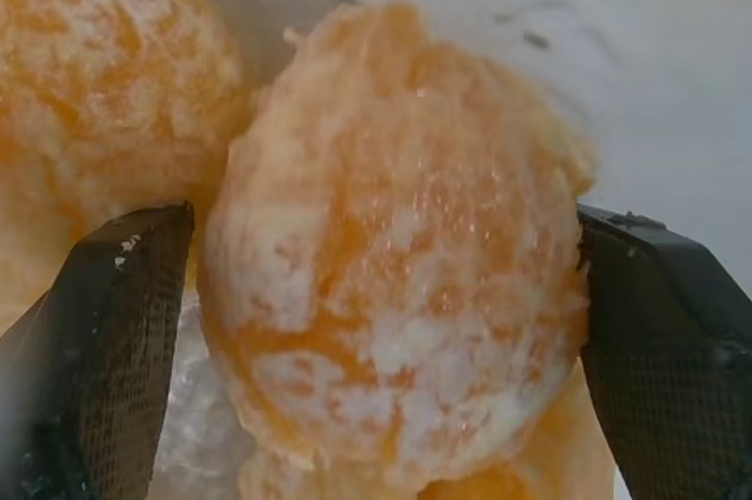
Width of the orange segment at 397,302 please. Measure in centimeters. 5.1 cm.
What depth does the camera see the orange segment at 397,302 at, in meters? 0.072 m.
